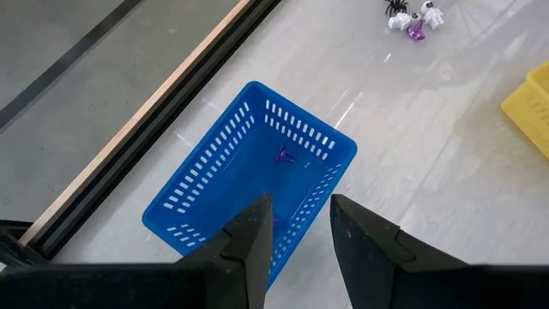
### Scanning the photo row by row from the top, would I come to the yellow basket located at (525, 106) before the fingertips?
Yes

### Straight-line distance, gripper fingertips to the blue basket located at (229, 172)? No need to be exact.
Approximately 18 cm

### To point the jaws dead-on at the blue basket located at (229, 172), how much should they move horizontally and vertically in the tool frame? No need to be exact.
6 cm left, 5 cm down

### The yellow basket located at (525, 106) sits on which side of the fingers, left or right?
Right

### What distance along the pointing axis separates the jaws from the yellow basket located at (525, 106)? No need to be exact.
Approximately 17 cm

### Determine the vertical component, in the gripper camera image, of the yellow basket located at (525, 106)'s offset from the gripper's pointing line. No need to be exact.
1 cm up

